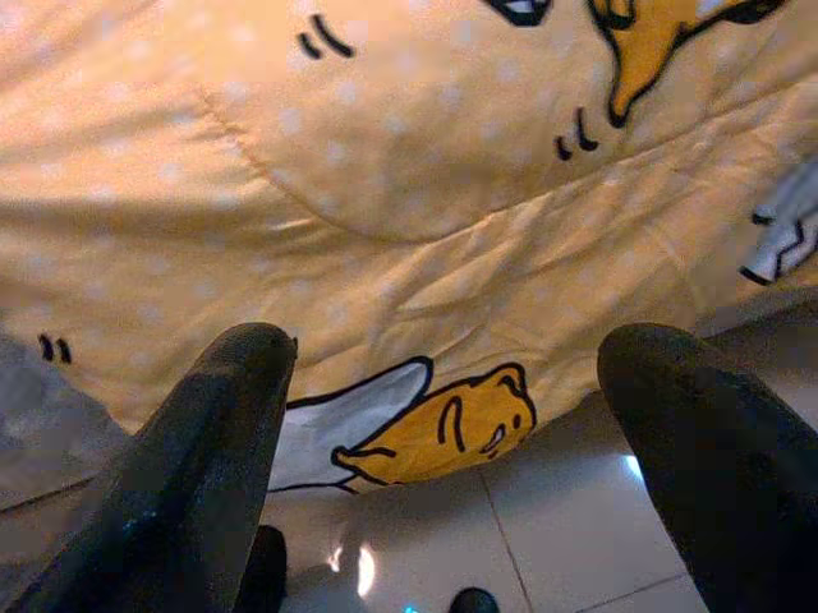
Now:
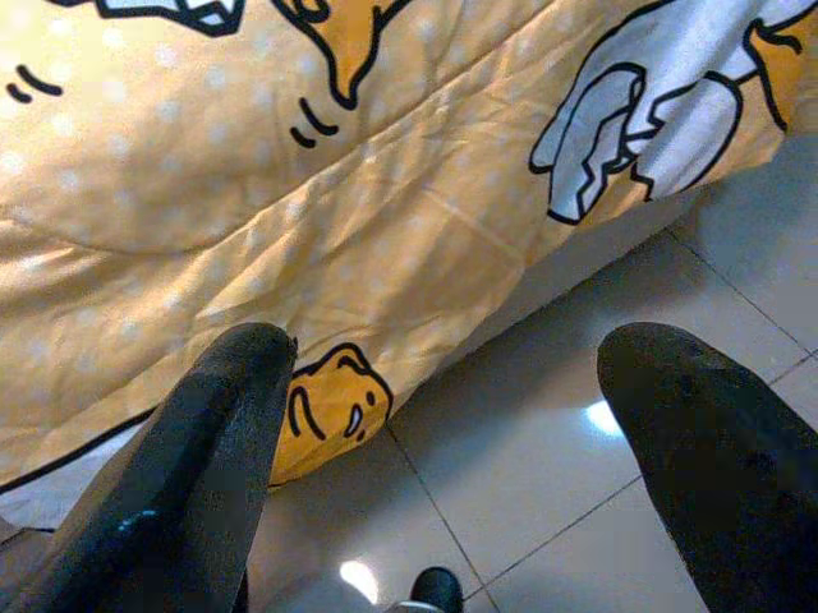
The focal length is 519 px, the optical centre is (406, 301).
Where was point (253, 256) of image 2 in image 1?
[469, 258]
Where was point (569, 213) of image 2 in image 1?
[763, 272]
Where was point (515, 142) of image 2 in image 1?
[760, 192]
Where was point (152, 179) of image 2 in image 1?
[412, 164]
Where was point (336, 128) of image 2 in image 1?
[596, 144]
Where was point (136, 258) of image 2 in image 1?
[364, 240]
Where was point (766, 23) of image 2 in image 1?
out of view
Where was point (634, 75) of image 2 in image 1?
out of view
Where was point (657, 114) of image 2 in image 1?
out of view
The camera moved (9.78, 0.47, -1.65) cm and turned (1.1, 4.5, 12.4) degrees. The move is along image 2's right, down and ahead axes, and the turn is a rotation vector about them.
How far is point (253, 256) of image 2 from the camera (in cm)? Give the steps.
Same point in image 1: (469, 258)
Lens distortion: small
Corrected for the turn = (469, 258) rotated by (-1.1, -4.5, -12.4) degrees = (419, 260)
Disparity in x = 419 - 253 = 166 px
Pixels from centre = 419 - 406 = 13 px
Depth = (focal length × move right - pixels from centre × move ahead) / disparity = (519 × 9.78 - 13 × (-1.65)) / 166 = (5075.82 - (-21.45)) / 166 = 5097.27 / 166 = 30.7 cm
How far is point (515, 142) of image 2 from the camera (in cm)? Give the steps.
Same point in image 1: (760, 192)
Lens distortion: small
Corrected for the turn = (760, 192) rotated by (-1.1, -4.5, -12.4) degrees = (674, 142)
Disparity in x = 674 - 515 = 159 px
Pixels from centre = 674 - 406 = 268 px
Depth = (focal length × move right - pixels from centre × move ahead) / disparity = (519 × 9.78 - 268 × (-1.65)) / 159 = (5075.82 - (-442.2)) / 159 = 5518.02 / 159 = 34.7 cm
